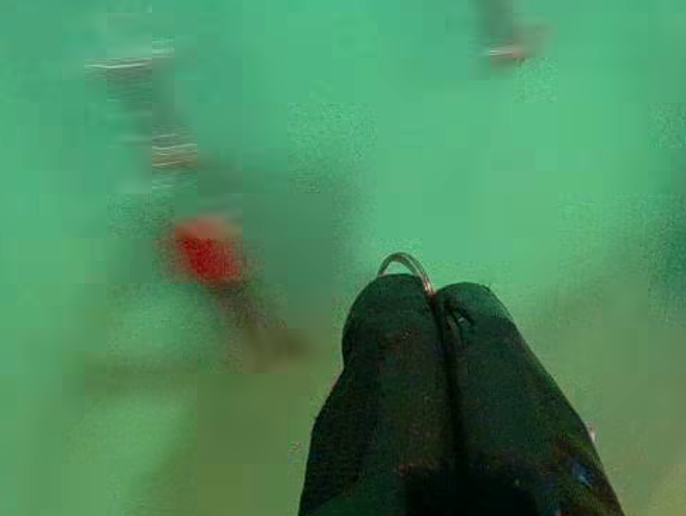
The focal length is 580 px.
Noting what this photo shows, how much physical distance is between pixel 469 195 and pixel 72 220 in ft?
0.339

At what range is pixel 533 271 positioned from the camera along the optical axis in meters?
0.182

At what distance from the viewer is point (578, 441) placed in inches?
2.54

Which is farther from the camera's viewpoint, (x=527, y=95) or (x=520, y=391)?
(x=527, y=95)

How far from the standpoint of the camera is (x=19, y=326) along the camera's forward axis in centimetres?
14.7

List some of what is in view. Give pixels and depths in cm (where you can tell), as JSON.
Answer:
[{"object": "thin metal key ring", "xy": [406, 264]}, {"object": "red tag", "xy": [210, 248], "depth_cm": 15.1}]

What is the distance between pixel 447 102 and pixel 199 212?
0.070m

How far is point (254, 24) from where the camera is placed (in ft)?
0.426

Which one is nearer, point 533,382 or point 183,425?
point 533,382

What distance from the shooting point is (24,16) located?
118 mm

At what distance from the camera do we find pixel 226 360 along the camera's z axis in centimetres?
16.7

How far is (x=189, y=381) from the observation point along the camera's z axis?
167mm

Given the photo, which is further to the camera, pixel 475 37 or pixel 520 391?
pixel 475 37

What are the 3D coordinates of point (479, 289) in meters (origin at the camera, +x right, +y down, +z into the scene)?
(0.022, 0.005, 0.092)

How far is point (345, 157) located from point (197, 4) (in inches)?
1.93

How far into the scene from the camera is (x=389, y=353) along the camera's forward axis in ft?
0.239

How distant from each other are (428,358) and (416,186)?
3.63 inches

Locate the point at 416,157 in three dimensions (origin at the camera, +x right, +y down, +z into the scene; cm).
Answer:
(2.0, -2.7, 15.5)
